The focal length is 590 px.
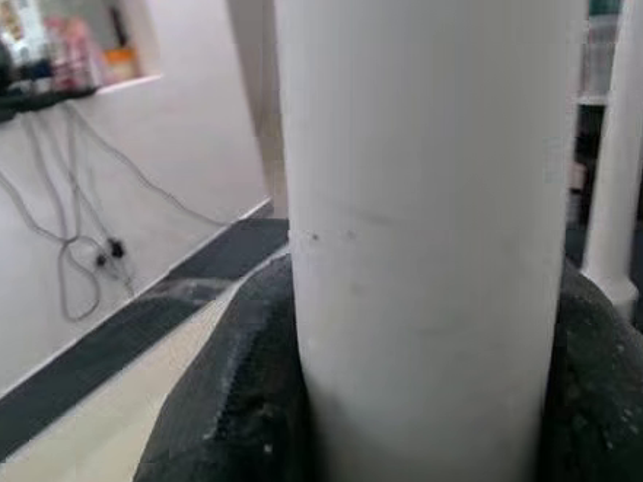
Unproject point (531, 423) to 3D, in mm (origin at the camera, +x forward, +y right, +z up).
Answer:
(66, 24, -20)

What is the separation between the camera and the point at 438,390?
0.061 metres

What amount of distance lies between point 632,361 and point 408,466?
1.09 inches

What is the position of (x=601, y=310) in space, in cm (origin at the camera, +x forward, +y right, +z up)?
(7.2, 3.5, -0.9)

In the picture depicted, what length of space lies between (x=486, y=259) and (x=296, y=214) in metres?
0.021

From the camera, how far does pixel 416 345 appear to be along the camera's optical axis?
6.0cm

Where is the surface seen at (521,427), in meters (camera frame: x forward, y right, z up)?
(0.065, 0.022, -0.021)

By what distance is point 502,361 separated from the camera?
0.200 ft

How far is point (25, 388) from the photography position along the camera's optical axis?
69.0cm

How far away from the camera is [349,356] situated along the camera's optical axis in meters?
0.064

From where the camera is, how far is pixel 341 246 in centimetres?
6.0

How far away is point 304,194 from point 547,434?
0.039 metres

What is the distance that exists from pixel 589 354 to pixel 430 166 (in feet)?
0.098

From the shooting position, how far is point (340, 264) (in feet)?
0.200

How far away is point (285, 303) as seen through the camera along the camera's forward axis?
0.241ft

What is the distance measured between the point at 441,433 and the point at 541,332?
0.015 m

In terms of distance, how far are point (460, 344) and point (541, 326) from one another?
0.010 m

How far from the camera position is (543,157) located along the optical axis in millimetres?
57
